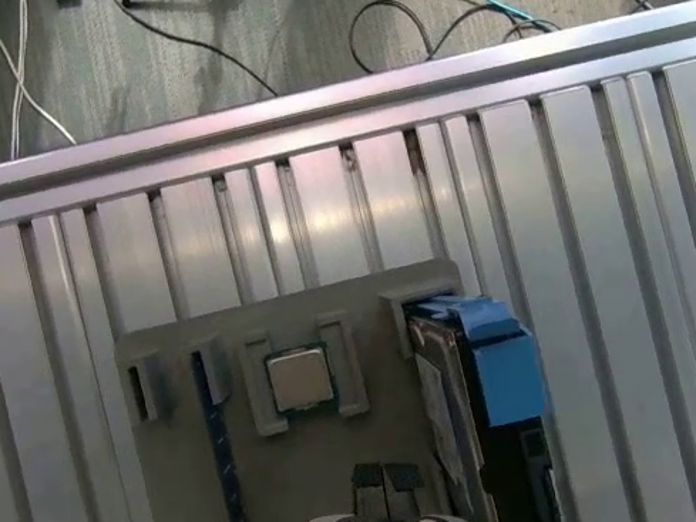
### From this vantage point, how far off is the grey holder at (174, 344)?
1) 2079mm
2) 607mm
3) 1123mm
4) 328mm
4) 328mm

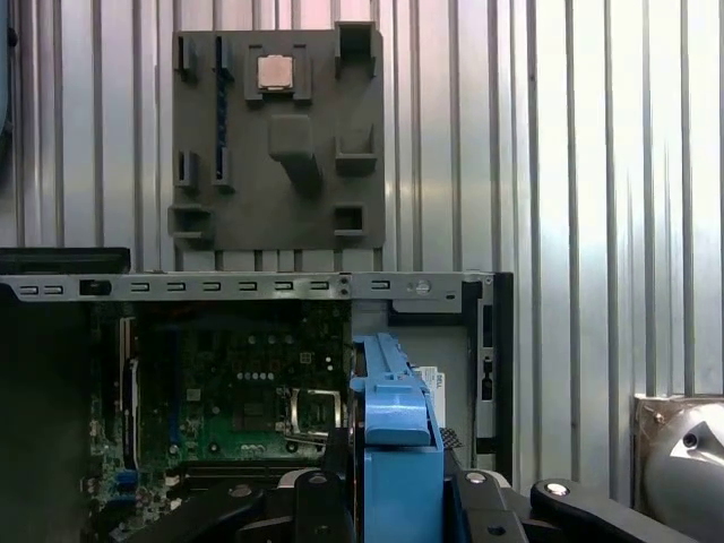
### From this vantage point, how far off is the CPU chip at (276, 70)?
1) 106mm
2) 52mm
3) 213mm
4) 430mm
4) 430mm

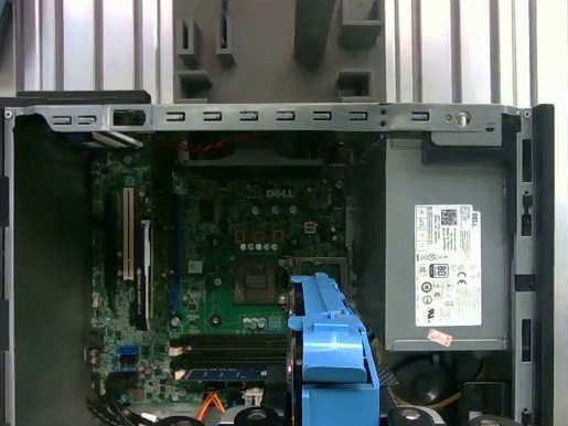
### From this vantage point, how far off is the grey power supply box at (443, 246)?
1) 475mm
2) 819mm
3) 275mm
3) 275mm

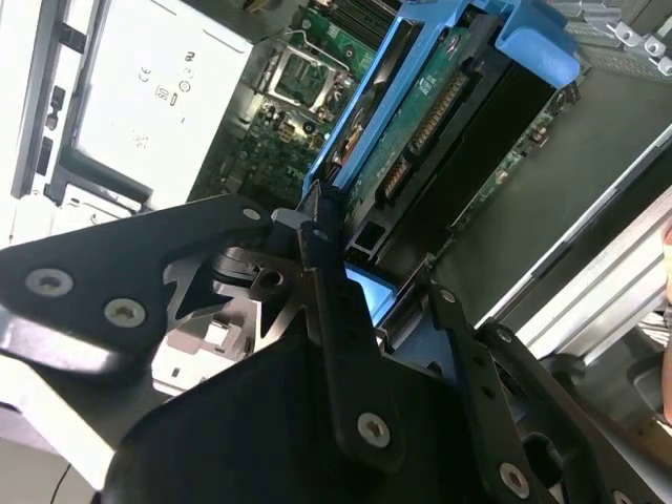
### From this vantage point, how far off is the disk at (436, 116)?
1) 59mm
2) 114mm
2) 114mm

